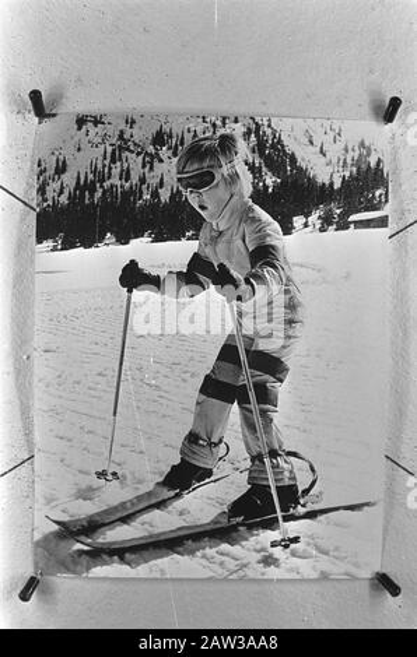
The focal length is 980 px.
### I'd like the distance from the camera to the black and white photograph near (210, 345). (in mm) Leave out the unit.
510

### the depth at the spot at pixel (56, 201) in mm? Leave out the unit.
512

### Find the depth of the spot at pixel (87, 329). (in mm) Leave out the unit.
511

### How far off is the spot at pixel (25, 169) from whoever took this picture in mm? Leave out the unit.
516

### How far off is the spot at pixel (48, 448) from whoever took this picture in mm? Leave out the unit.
514

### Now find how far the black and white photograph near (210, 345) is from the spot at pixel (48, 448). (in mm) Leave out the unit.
101

